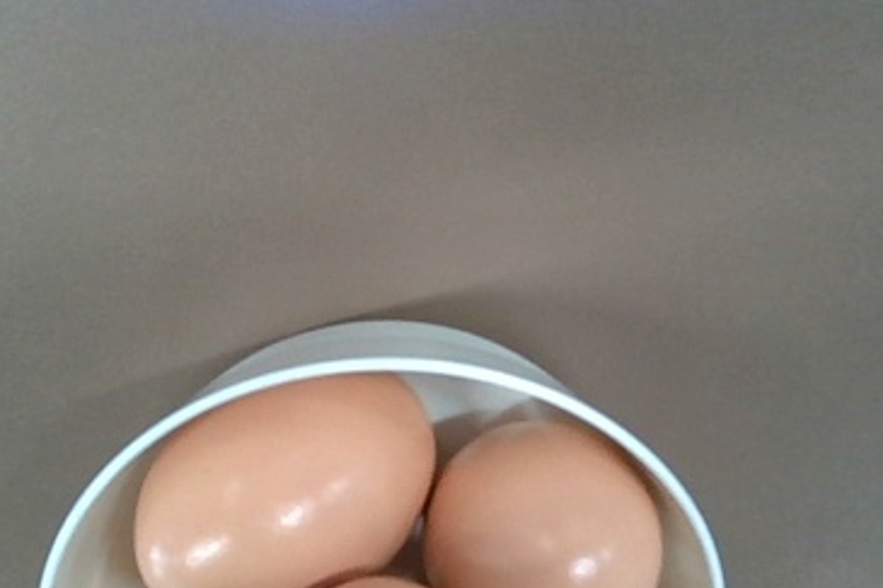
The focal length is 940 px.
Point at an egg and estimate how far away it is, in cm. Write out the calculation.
Pixel: (289, 492)
Endpoints: (140, 576), (426, 417)
Apparent size = √((426 − 140)² + (576 − 417)²) = 327 px
True size ≈ 5.5 cm
Distance from the camera = focal length × true size / apparent size = 940 × 5.5 / 327 = 15.8 cm
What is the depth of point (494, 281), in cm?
18.0
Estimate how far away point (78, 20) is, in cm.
15.4
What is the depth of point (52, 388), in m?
0.185
